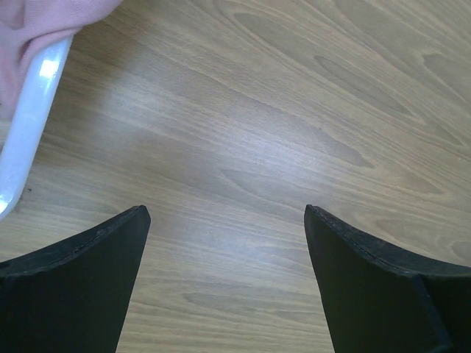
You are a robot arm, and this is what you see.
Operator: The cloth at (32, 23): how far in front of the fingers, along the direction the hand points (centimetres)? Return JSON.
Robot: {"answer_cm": 6.7}
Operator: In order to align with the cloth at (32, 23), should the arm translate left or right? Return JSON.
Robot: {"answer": "left"}
